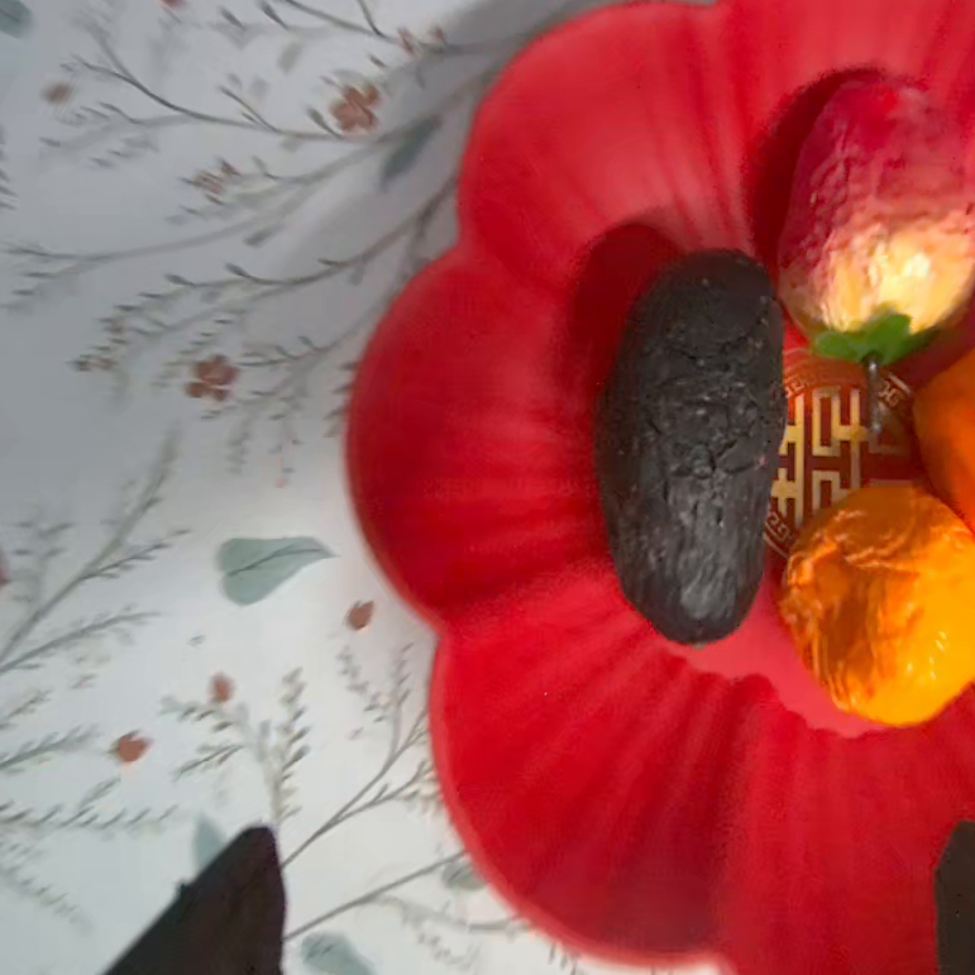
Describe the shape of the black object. It is a long, rounded oval that narrows a little towards one end.
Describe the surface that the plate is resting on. A white floral-patterned covering
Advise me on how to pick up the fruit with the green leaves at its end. Grip it gently around its rounded body, avoiding the leaves and stem, which could come loose.
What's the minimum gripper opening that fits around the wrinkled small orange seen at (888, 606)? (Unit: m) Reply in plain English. The wrinkled small orange seen at (888, 606) is approximately 0.049 m in width.
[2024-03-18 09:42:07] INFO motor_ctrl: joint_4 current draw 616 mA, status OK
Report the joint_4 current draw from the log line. 616 mA
